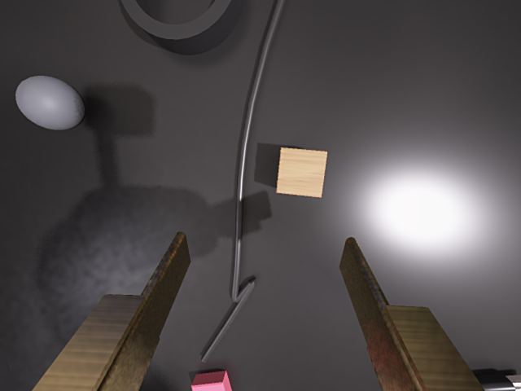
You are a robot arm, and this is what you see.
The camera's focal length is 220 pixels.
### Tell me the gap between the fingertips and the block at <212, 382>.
About 18.5 cm from the block at <212, 382>.

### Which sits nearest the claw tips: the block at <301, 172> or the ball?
My pick is the block.

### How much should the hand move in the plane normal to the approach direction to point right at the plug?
Move 19.8 cm right and 14.1 cm down to align with the plug.

